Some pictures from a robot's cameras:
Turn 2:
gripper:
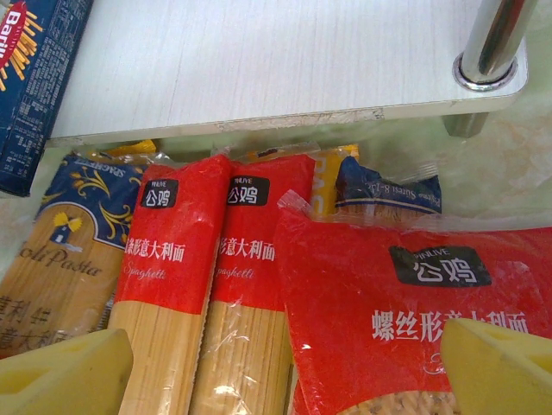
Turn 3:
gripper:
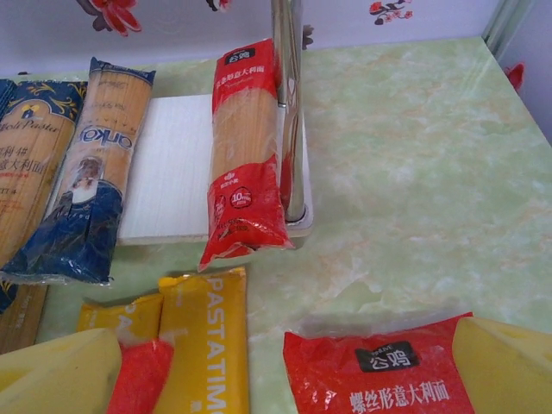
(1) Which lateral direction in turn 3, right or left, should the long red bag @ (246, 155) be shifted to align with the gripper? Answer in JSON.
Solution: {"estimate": "right"}
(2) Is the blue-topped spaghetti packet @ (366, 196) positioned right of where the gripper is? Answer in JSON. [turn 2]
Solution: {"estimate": true}
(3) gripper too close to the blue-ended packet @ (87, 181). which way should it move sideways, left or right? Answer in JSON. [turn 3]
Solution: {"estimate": "right"}
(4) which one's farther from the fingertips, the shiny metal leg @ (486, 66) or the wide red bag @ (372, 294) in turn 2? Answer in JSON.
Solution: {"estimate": "shiny metal leg"}
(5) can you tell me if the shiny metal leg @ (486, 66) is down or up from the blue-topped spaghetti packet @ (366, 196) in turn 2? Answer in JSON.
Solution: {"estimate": "up"}
